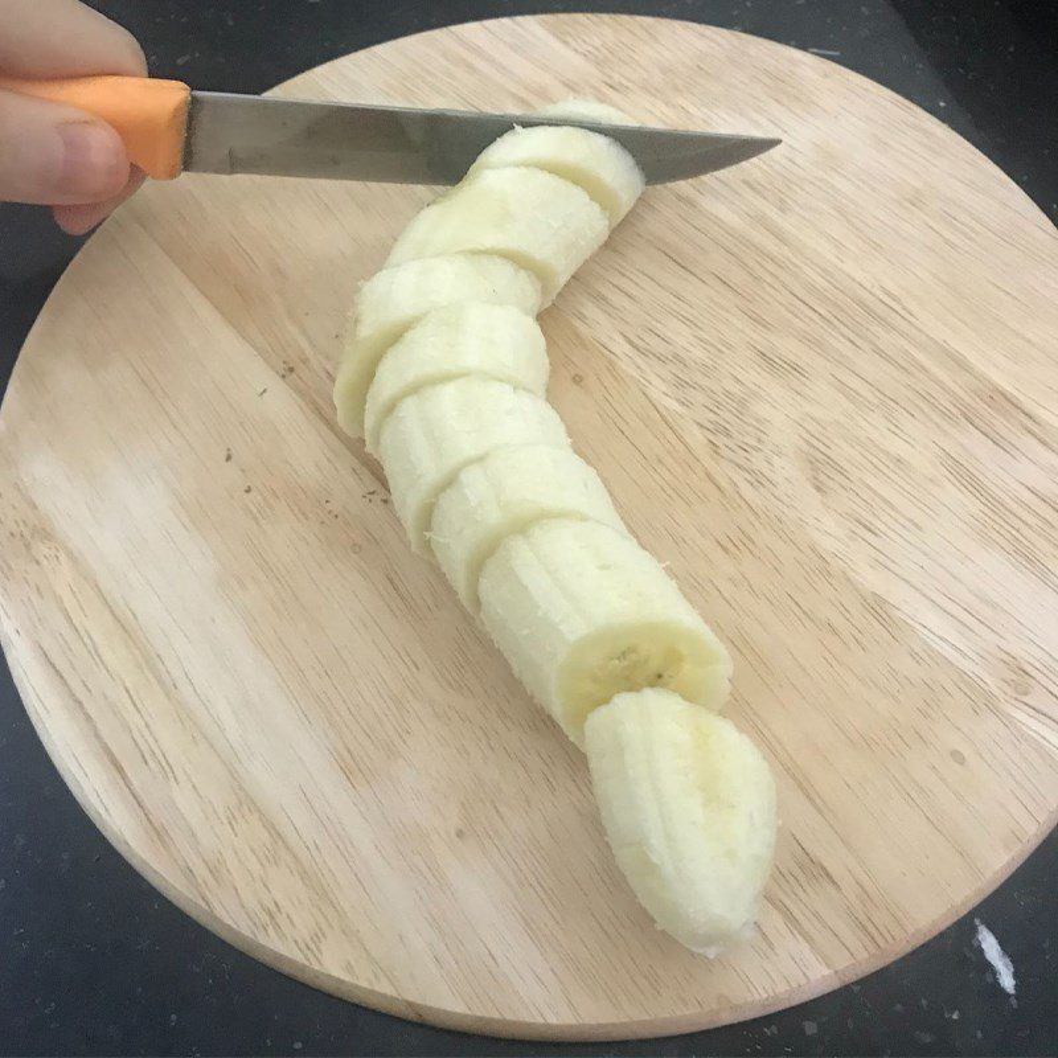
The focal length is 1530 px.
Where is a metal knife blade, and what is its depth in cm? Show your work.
Position in the image: (411, 139)
Edge pixels: (189, 134), (766, 150)
Apparent span = sqrt((766 - 189)^2 + (150 - 134)^2) = 577 px
Physical span: about 11.2 cm
Depth = focal length * physical span / apparent span = 1530 * 11.2 / 577 = 29.7 cm
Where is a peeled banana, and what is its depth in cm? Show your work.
Position in the image: (553, 516)
Edge pixels: (441, 199), (712, 952)
Apparent span = sqrt((712 - 441)^2 + (952 - 199)^2) = 800 px
Physical span: about 13.6 cm
Depth = focal length * physical span / apparent span = 1530 * 13.6 / 800 = 26.0 cm
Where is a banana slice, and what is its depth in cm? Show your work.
Position in the image: (683, 812)
Edge pixels: (638, 693), (730, 939)
Apparent span = sqrt((730 - 638)^2 + (939 - 693)^2) = 263 px
Physical span: about 4.1 cm
Depth = focal length * physical span / apparent span = 1530 * 4.1 / 263 = 23.9 cm
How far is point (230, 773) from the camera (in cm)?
26.1
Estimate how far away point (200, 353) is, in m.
0.300
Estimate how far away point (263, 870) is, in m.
0.253
